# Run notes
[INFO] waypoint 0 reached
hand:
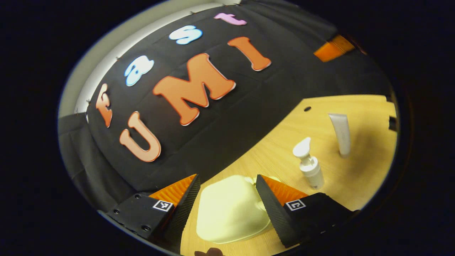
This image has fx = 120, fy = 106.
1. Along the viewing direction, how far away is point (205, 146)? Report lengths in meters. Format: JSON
{"estimate_m": 0.626}
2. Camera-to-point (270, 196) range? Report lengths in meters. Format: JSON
{"estimate_m": 0.085}
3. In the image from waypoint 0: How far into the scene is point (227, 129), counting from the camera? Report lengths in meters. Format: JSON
{"estimate_m": 0.612}
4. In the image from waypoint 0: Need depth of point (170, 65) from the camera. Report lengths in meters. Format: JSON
{"estimate_m": 0.461}
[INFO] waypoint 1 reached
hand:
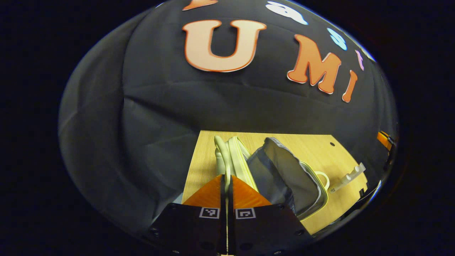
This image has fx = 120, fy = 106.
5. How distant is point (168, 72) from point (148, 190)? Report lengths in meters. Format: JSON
{"estimate_m": 0.916}
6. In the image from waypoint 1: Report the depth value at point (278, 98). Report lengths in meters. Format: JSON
{"estimate_m": 0.501}
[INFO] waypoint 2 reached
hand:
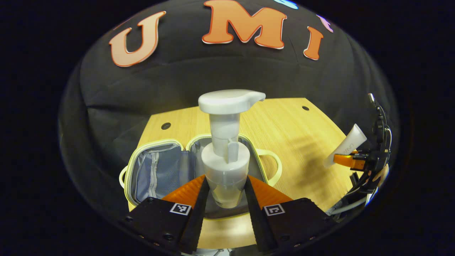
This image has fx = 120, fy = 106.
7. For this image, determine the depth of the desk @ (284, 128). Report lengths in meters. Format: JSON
{"estimate_m": 0.505}
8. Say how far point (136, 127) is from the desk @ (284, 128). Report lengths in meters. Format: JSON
{"estimate_m": 0.894}
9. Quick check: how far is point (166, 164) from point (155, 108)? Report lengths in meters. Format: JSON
{"estimate_m": 0.417}
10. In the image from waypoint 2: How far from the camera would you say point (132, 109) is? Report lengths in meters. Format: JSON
{"estimate_m": 0.513}
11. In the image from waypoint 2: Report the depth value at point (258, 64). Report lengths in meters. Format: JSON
{"estimate_m": 0.425}
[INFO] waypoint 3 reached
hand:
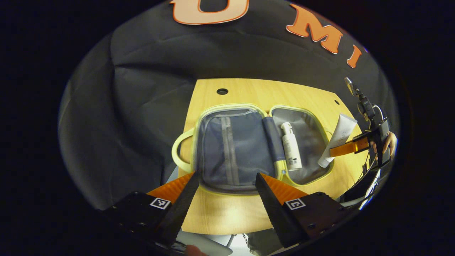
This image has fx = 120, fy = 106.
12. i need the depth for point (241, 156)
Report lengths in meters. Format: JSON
{"estimate_m": 0.310}
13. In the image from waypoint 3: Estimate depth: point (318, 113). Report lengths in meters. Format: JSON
{"estimate_m": 0.486}
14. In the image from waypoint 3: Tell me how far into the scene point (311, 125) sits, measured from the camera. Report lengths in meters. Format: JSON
{"estimate_m": 0.373}
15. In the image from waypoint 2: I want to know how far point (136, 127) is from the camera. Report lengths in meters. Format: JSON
{"estimate_m": 0.594}
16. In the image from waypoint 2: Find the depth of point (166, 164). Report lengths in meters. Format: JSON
{"estimate_m": 0.339}
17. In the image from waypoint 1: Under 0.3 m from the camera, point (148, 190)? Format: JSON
{"estimate": false}
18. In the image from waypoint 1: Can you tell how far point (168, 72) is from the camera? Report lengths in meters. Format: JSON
{"estimate_m": 0.383}
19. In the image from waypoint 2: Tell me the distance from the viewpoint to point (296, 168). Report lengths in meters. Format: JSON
{"estimate_m": 0.350}
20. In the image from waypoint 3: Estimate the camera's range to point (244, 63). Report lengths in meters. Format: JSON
{"estimate_m": 0.501}
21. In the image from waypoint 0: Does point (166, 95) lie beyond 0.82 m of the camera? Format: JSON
{"estimate": false}
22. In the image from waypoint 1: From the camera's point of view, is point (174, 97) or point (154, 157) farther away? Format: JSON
{"estimate": "point (154, 157)"}
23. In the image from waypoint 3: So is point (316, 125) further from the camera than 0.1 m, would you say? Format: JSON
{"estimate": true}
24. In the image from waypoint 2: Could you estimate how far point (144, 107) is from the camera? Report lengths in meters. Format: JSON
{"estimate_m": 0.533}
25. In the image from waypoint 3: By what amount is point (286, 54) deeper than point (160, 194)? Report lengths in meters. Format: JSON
{"estimate_m": 0.319}
